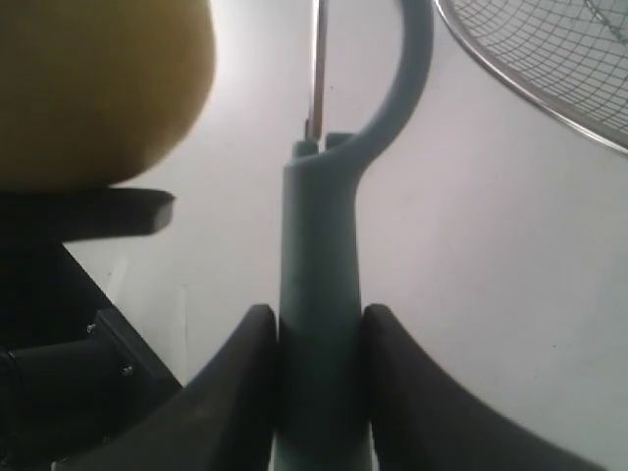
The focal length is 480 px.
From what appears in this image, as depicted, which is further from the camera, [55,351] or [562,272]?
[55,351]

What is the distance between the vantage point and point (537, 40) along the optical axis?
0.24m

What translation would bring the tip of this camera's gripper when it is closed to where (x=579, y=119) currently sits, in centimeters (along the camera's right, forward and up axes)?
(9.9, 6.3, 7.0)

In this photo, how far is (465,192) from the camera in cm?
26.6

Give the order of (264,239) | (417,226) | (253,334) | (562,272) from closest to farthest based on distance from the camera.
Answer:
(253,334), (562,272), (417,226), (264,239)

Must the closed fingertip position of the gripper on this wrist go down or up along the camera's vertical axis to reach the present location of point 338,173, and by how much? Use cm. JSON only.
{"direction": "up", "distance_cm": 4.4}

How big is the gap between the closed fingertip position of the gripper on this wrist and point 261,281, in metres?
0.24

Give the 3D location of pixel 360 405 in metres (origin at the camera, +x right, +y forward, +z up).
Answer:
(0.010, 0.103, -0.040)

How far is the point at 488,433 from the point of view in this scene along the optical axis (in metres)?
0.07

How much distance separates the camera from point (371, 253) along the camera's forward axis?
301 millimetres

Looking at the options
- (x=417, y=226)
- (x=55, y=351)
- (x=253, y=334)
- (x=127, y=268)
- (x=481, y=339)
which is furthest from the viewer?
(x=127, y=268)

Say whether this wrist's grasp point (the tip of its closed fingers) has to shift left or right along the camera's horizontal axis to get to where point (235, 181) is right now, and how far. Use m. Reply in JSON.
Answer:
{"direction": "left", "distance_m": 0.064}

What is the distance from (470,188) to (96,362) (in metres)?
0.34

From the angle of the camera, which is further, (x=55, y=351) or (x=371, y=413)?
(x=55, y=351)

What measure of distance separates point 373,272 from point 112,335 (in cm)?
27.8

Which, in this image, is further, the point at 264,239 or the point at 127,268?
the point at 127,268

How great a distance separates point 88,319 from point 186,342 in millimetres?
139

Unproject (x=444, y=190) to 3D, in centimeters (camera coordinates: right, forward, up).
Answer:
(7.4, 27.4, 1.4)

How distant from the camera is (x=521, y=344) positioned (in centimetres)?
24.2

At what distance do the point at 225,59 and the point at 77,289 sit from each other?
29.9 cm

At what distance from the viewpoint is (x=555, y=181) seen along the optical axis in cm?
23.8

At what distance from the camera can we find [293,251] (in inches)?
4.31

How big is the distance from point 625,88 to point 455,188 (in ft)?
0.29

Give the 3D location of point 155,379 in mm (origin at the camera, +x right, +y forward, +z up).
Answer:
(-134, 414, -139)

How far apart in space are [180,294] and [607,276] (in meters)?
0.32

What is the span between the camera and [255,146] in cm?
37.4

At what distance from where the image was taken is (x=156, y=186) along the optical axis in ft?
1.49
